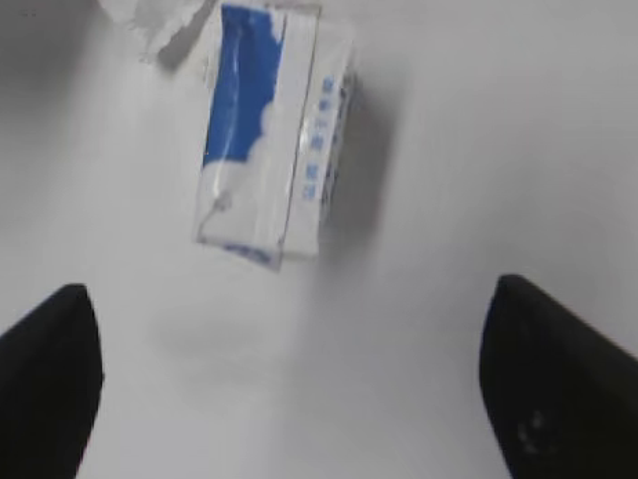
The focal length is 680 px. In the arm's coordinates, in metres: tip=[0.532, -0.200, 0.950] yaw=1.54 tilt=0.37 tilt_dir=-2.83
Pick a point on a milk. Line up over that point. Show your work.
Milk: pixel (271, 138)
Spot straight below the gripper: (335, 225)
Error right in the image ~ -0.012 m
Error up in the image ~ 0.036 m
Image right, in the arm's axes = (cos(yaw), sin(yaw)) = (cos(1.54), sin(1.54)) = (0.031, 1.000)
Image up, in the arm's axes = (-sin(yaw), cos(yaw)) = (-1.000, 0.031)
Move = error right * image right + error up * image up = -0.012 * (0.031, 1.000) + 0.036 * (-1.000, 0.031) = (-0.036, -0.011) m
Target = tip + move = (0.532, -0.200) + (-0.036, -0.011) = (0.496, -0.211) m
Length of the move = sqrt((-0.036)**2 + (-0.011)**2) = 0.038 m
Lined up already (within 0.02 m)? 0.038 >= 0.02, so no
